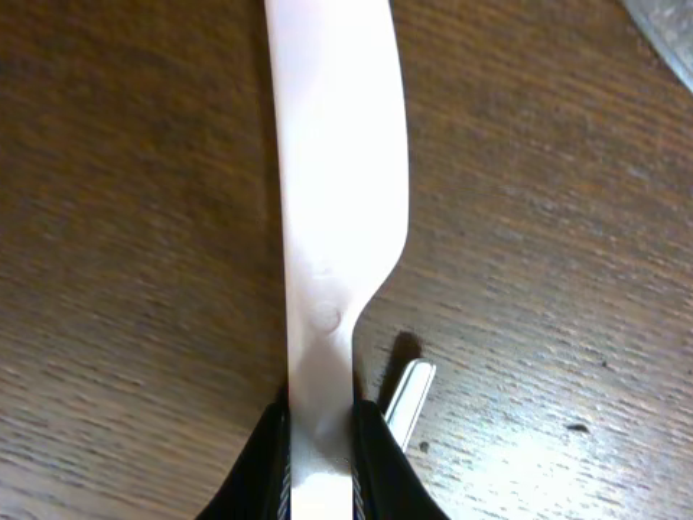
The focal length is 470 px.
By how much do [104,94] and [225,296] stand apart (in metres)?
0.040

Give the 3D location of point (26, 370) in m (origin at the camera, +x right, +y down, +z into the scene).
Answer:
(-0.063, 0.022, 0.088)

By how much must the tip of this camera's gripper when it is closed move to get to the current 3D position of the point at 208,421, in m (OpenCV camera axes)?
(-0.024, -0.001, 0.001)

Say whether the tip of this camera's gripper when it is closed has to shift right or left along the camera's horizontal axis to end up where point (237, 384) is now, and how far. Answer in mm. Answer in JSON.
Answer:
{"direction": "left", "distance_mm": 17}

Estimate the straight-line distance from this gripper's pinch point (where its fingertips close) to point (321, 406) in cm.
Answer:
0.5

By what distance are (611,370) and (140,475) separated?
0.339ft

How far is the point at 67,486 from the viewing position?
9.8 centimetres

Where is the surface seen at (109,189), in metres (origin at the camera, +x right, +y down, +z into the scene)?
(-0.041, -0.012, 0.080)

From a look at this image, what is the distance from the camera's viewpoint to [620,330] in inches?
3.88

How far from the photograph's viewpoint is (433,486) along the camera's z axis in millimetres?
107

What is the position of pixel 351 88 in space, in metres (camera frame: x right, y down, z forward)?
(0.001, -0.028, 0.077)

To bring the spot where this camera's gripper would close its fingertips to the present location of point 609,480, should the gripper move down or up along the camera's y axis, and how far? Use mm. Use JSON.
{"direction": "down", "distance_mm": 18}

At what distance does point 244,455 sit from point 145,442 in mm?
38

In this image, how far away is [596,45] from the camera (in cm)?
8.0

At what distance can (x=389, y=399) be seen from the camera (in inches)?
3.88

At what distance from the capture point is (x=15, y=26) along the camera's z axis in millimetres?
70

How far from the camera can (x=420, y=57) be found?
0.078 meters

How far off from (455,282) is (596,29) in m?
0.049

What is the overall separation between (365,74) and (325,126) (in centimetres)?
1.1

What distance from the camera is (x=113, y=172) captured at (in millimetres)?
79

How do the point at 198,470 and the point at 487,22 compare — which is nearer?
the point at 487,22

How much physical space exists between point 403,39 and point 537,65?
0.023 metres

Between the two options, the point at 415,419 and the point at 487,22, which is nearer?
the point at 487,22

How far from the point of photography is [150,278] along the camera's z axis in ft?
0.279
